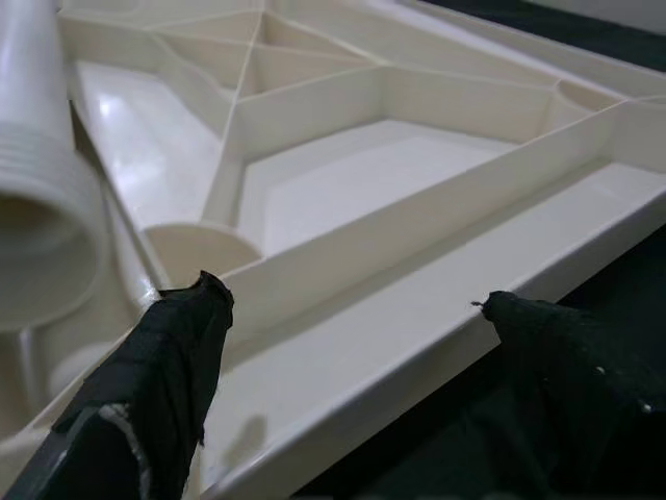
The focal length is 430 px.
- Camera distance of pixel column 453, row 226?
(1) 6.3 centimeters
(2) 32.0 centimeters
(3) 18.6 centimeters
(4) 10.8 centimeters
- (3) 18.6 centimeters
- Pixel column 449, row 453 is how far from the camera?
(1) 27.9 centimeters
(2) 56.9 centimeters
(3) 13.7 centimeters
(4) 115.9 centimeters
- (3) 13.7 centimeters
- What's the range from the camera to pixel column 581, row 480?
(1) 2.5 centimeters
(2) 7.0 centimeters
(3) 1.5 centimeters
(4) 4.2 centimeters
- (2) 7.0 centimeters
- How much is the distance from pixel column 52, row 446 to pixel column 460, row 320?
(1) 5.3 centimeters
(2) 9.7 centimeters
- (2) 9.7 centimeters
- Can you tell how far pixel column 457, row 481 is from the camera?
(1) 8.5 centimeters
(2) 13.1 centimeters
- (2) 13.1 centimeters
- What's the z-distance of pixel column 460, row 320 from the camera?
(1) 18.5 centimeters
(2) 12.1 centimeters
- (2) 12.1 centimeters
- If I'm looking through this camera, how far away is pixel column 353, row 250?
(1) 34.4 centimeters
(2) 15.7 centimeters
(3) 7.1 centimeters
- (2) 15.7 centimeters
- Determine whether pixel column 52, row 446 is positioned at a distance of less than 10 centimeters from the camera.
(1) No
(2) Yes
- (2) Yes
